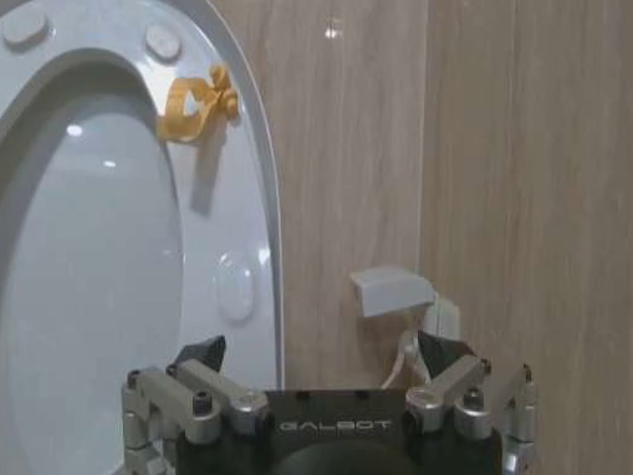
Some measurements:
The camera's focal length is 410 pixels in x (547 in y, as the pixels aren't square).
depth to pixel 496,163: 0.591 m.
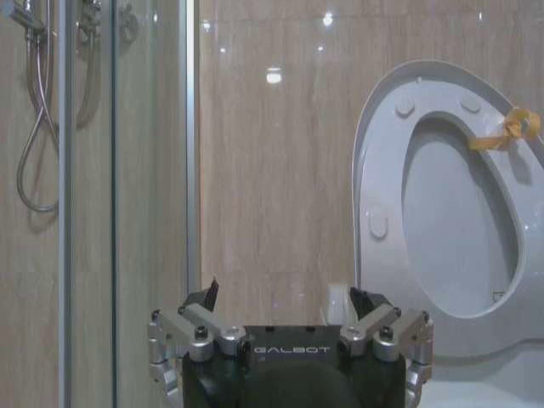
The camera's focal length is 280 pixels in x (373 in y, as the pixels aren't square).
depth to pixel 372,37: 0.857 m.
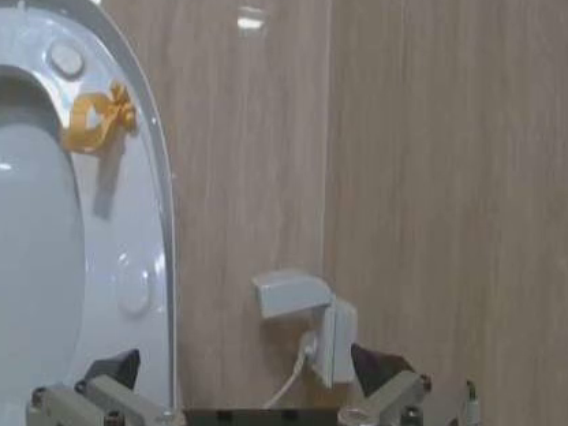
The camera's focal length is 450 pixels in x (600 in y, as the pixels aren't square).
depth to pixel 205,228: 0.745 m.
